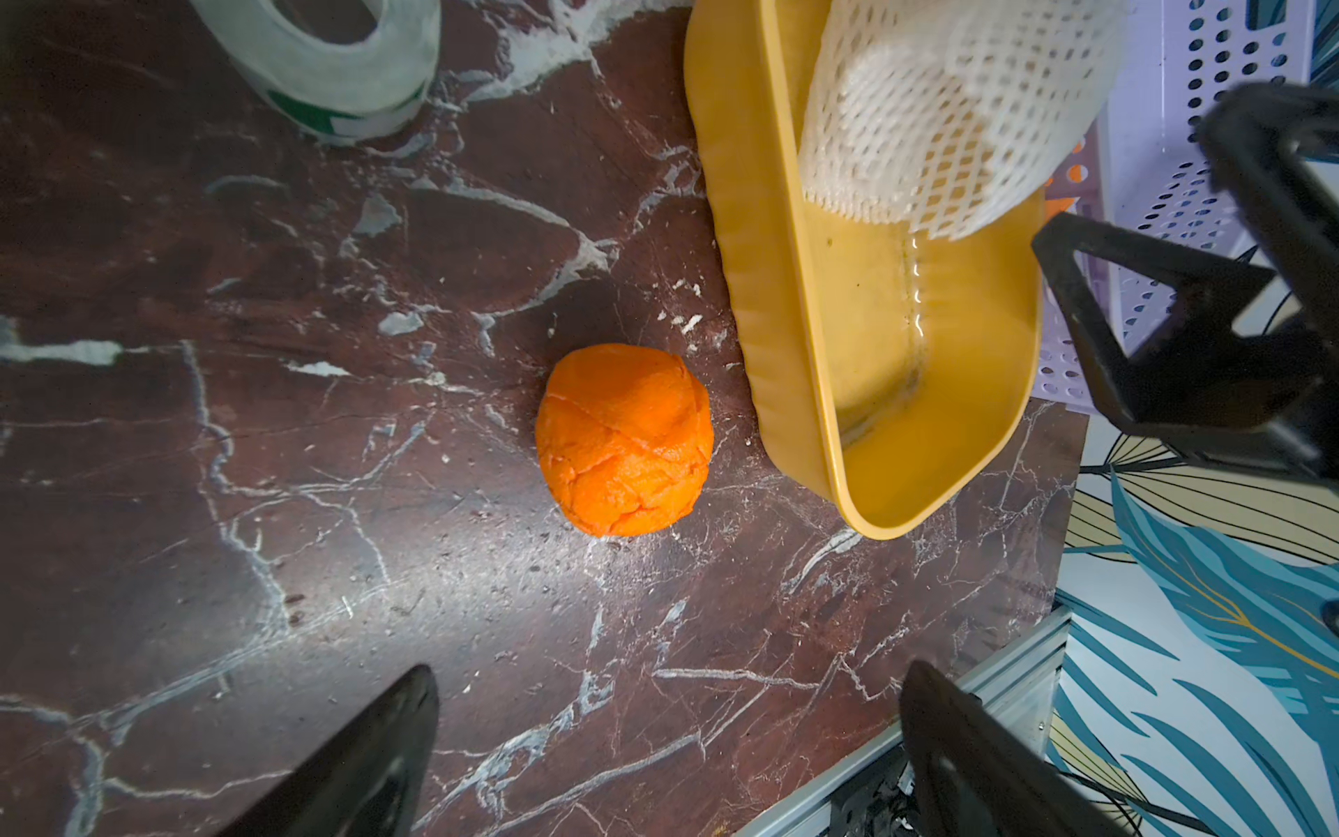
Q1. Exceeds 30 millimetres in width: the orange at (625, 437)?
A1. Yes.

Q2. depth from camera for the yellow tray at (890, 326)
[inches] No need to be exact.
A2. 11 inches.

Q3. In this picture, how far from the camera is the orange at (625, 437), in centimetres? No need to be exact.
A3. 15 centimetres.

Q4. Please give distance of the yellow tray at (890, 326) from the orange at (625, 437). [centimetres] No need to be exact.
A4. 21 centimetres.

